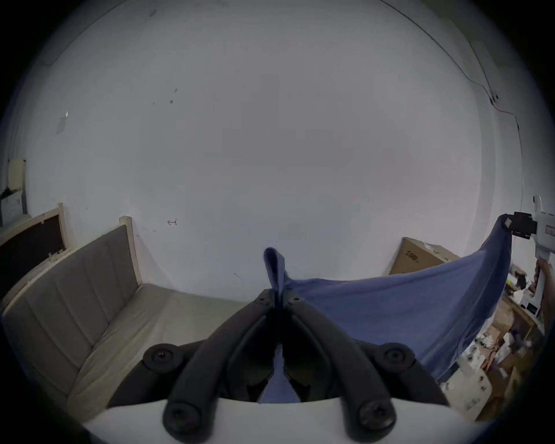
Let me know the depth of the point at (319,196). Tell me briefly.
The point at (319,196) sits about 69.8 centimetres away.
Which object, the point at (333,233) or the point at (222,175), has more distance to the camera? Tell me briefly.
The more distant is the point at (333,233).
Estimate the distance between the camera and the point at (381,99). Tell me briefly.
Its depth is about 57.5 centimetres.
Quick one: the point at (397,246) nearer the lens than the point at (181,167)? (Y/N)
N
